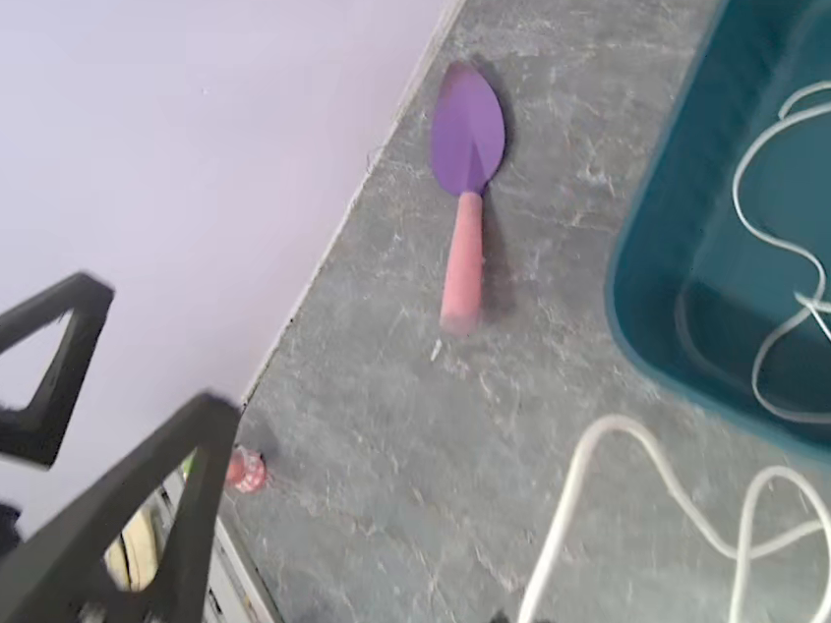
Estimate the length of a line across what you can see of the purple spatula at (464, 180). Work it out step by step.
Physical size: about 20.3 cm
Endpoints: (453, 334), (473, 67)
Size in the image = sqrt((473 - 453)^2 + (334 - 67)^2) = 268 px
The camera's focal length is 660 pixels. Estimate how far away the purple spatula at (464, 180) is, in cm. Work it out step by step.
Distance from the camera = focal length * physical size / size in the image = 660 * 20.3 / 268 = 50.0 cm
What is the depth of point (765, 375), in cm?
33.9
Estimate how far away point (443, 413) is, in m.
0.463
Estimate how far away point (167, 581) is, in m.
0.203
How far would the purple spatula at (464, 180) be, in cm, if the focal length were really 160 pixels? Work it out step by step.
Distance from the camera = focal length * physical size / size in the image = 160 * 20.3 / 268 = 12.1 cm
